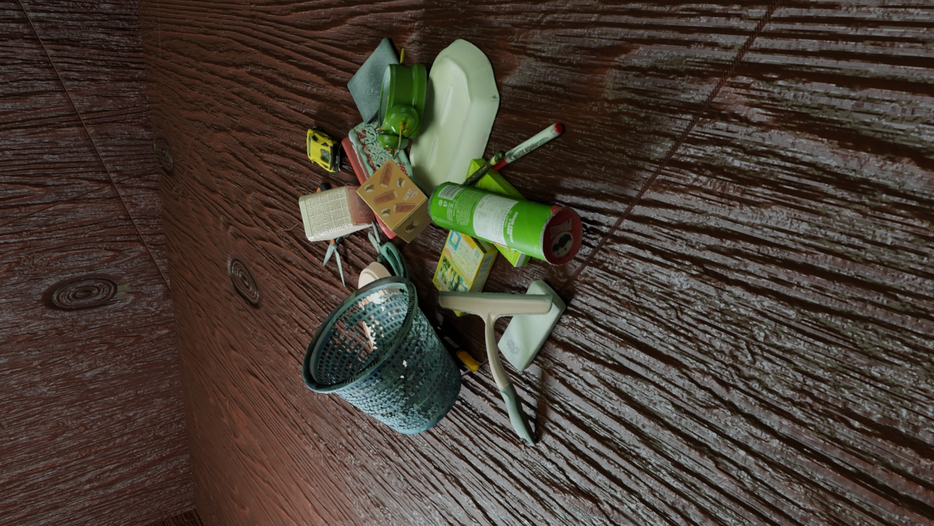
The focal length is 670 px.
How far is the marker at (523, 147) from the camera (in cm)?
90.6
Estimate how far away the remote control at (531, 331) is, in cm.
95.7
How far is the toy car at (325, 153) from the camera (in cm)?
138.9
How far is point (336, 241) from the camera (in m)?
1.411
